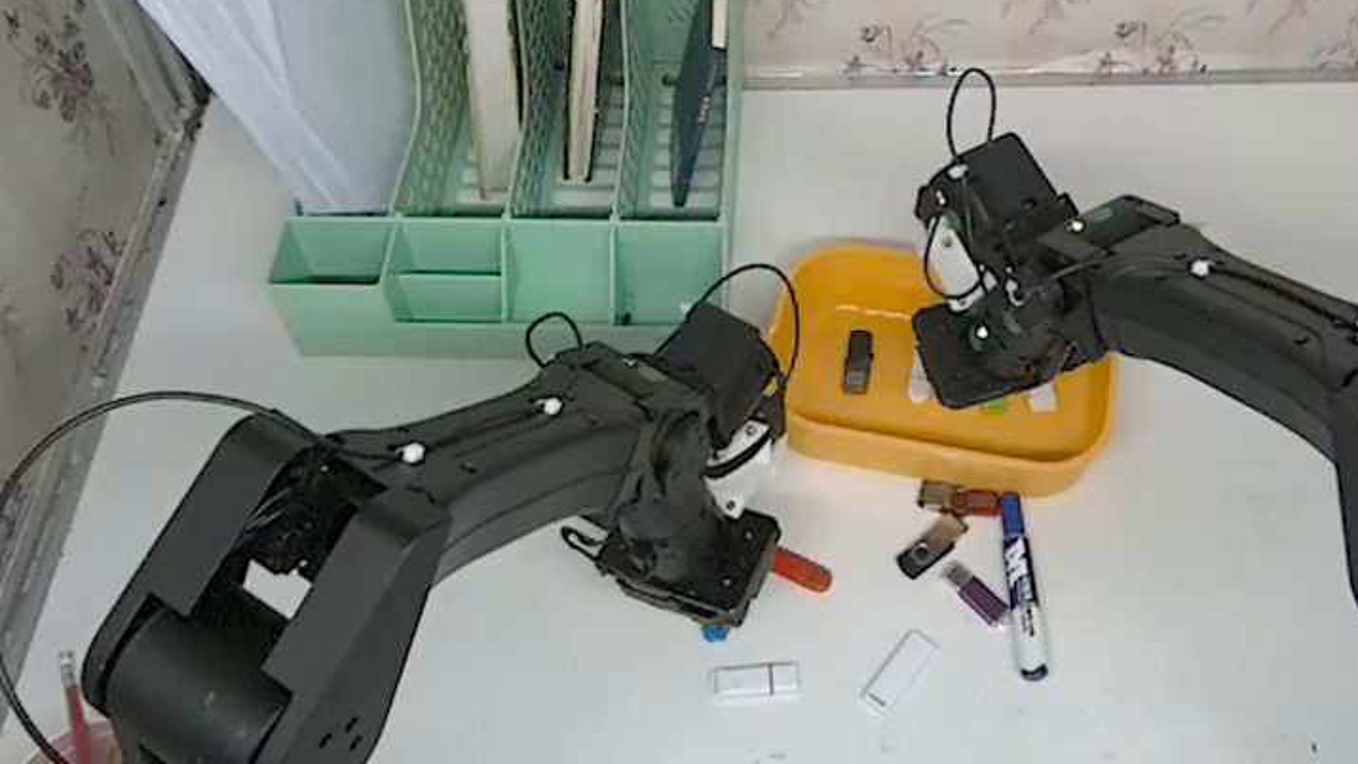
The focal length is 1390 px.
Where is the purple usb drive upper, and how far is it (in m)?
(969, 590), 0.927 m
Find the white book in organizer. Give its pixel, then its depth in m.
(494, 94), 1.044 m
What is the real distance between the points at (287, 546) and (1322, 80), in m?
1.035
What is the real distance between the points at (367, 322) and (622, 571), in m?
0.305
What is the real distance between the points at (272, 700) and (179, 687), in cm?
3.7
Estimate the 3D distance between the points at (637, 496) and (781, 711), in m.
0.270
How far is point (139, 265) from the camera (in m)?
1.166
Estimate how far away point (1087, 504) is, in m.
0.985
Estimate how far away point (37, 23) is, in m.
1.055
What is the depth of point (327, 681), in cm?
48.0
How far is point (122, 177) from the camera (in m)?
1.195
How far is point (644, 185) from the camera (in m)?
1.161
